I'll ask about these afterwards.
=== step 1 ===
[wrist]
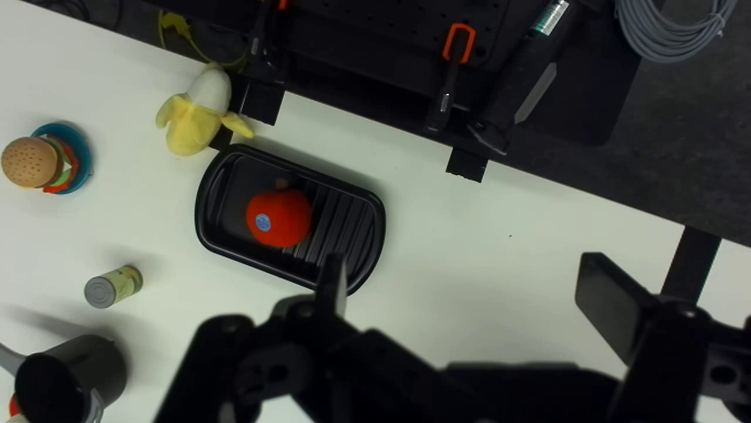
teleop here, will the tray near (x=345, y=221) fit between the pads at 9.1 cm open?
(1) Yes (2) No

2

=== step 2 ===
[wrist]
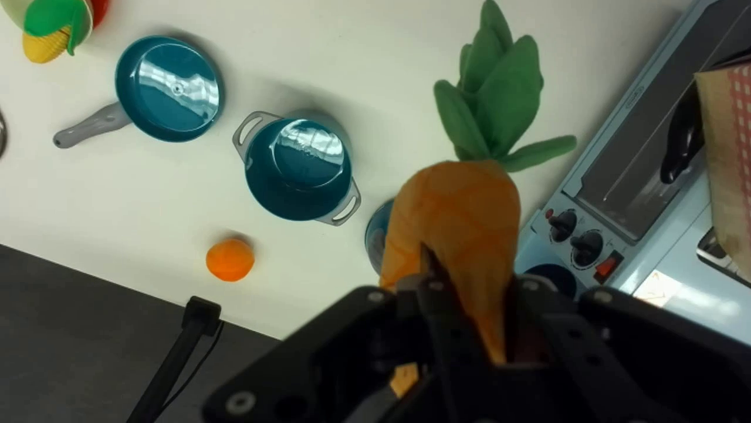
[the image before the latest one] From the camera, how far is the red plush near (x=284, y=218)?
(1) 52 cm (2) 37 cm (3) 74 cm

1

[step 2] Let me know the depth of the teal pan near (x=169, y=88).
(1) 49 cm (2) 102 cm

1

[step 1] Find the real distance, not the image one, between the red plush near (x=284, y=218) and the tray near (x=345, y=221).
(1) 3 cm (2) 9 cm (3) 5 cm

2

